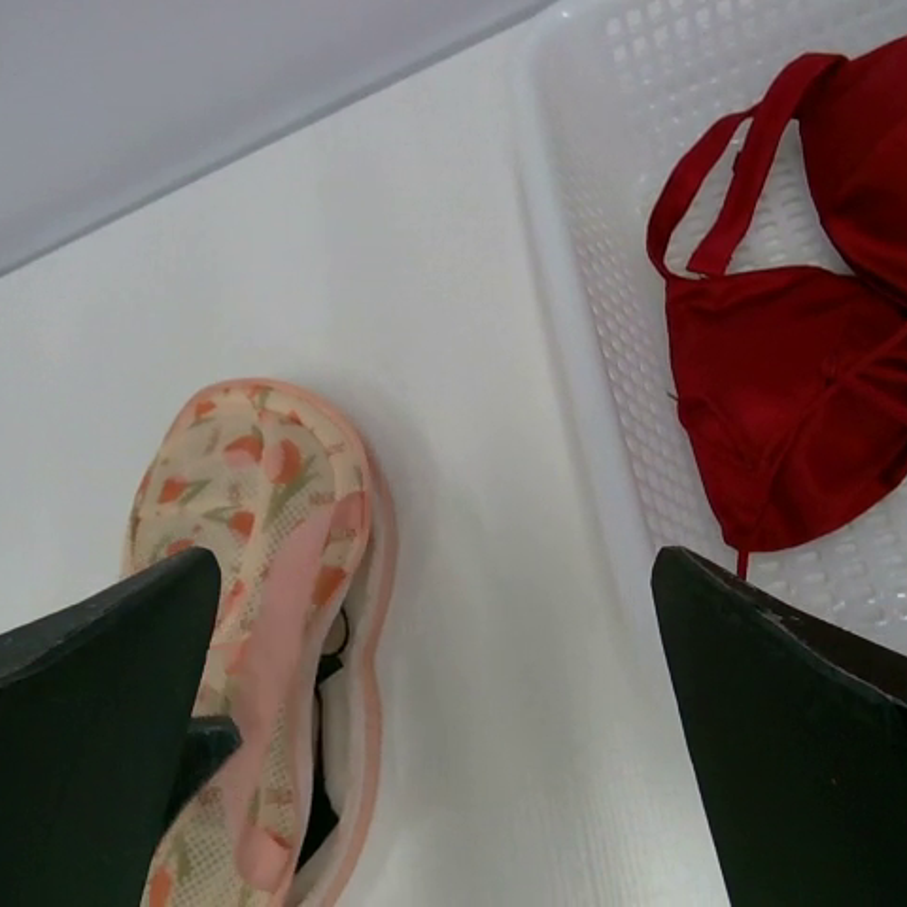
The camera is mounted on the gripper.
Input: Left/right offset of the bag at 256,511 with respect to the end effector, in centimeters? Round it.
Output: The lateral move that lines the hand up with the bag at 256,511 is 10 cm left.
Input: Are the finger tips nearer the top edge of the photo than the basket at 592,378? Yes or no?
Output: No.
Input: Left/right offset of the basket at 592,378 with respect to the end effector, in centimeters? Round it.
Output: The lateral move that lines the hand up with the basket at 592,378 is 6 cm right.
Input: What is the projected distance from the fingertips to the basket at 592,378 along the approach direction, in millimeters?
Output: To be level with the basket at 592,378, the gripper must still advance 124 mm.
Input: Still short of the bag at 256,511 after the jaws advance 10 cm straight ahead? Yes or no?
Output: yes
